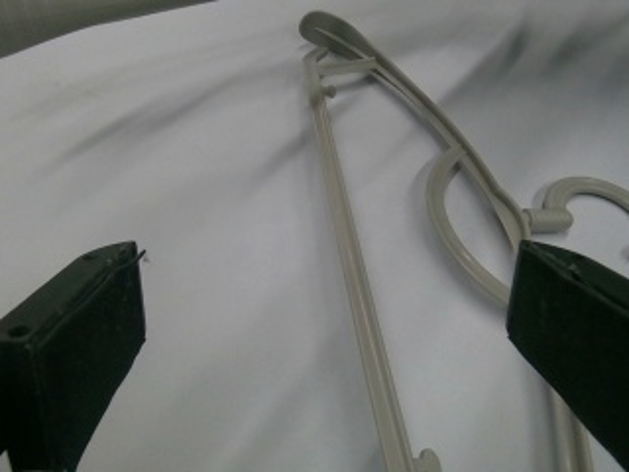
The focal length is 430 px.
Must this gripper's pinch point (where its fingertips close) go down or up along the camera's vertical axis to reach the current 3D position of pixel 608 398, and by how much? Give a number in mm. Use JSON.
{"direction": "down", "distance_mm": 19}

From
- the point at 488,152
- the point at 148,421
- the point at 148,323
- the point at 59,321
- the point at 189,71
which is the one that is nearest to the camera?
the point at 59,321

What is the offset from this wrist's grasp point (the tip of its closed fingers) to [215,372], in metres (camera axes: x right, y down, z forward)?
(-0.045, 0.053, 0.072)

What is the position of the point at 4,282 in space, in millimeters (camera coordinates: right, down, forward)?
(-158, 24, 204)

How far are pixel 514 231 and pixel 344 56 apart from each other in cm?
19.6

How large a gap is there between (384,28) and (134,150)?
0.244m

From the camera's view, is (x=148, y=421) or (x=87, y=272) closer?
(x=87, y=272)

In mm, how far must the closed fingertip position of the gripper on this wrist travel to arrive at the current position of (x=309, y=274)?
108

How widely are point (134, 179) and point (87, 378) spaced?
20.4 centimetres

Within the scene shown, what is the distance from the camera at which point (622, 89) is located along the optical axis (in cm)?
33.7

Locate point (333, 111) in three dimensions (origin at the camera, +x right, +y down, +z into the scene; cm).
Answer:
(1.3, -8.8, 30.4)

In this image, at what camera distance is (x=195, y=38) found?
35.3 cm

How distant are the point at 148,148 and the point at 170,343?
0.137 meters

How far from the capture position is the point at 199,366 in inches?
7.38

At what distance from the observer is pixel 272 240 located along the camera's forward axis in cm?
23.2

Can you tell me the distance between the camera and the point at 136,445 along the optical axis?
6.54 inches

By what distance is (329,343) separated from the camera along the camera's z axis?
0.653 ft

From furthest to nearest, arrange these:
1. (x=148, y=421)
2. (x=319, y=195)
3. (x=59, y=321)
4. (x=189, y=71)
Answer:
1. (x=189, y=71)
2. (x=319, y=195)
3. (x=148, y=421)
4. (x=59, y=321)

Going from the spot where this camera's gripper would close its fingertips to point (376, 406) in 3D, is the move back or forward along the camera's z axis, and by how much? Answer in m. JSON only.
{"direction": "forward", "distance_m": 0.069}

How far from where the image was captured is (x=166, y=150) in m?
0.270

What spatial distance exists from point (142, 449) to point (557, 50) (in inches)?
16.29

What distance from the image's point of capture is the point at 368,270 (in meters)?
0.225

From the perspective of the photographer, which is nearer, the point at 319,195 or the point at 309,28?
the point at 319,195

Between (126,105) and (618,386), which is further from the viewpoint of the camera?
(126,105)

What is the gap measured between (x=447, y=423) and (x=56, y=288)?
0.164m

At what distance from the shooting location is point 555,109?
12.53 inches

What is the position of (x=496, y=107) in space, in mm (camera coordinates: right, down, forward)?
(130, -93, 316)
